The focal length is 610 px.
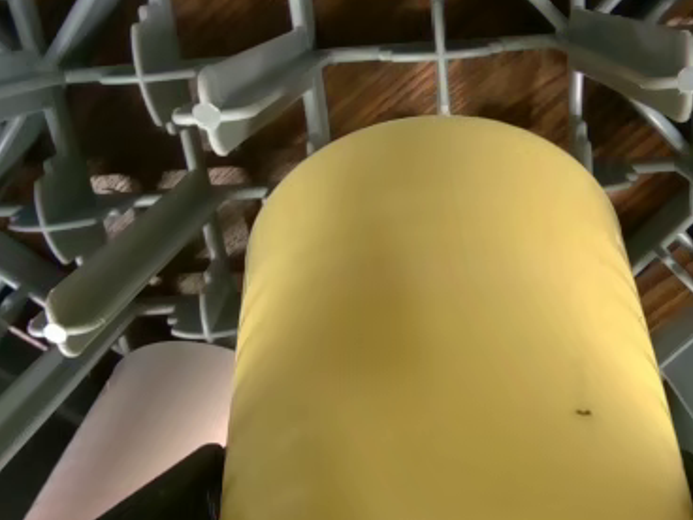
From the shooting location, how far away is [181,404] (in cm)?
17.2

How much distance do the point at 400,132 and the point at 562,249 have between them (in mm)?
31

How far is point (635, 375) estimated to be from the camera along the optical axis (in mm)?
77

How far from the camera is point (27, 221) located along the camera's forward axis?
0.631 ft

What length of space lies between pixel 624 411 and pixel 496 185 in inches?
1.40

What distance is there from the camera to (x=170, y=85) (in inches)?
6.49

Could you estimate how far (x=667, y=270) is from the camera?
0.629 feet

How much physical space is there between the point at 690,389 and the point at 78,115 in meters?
0.207

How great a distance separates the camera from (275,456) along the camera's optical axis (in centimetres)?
7.6

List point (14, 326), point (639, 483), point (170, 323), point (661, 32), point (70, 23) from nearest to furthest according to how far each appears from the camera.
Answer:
point (639, 483) → point (661, 32) → point (70, 23) → point (170, 323) → point (14, 326)

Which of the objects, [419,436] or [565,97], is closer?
[419,436]

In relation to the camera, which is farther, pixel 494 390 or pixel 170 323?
pixel 170 323

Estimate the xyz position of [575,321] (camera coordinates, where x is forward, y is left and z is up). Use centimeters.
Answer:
(7.7, -3.0, -0.8)

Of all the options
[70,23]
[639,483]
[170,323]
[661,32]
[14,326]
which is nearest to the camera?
[639,483]

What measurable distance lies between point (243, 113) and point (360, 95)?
3.57 inches

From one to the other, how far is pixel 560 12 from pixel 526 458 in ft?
0.433

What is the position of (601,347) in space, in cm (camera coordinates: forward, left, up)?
(7.6, -3.4, -1.2)

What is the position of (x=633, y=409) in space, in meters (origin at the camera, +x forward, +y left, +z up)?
(0.074, -0.037, -0.019)

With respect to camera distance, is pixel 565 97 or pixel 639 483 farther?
pixel 565 97

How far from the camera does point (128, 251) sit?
0.474 ft

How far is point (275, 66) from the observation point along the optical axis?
12.8 cm

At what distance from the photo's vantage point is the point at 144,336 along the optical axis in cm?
22.0
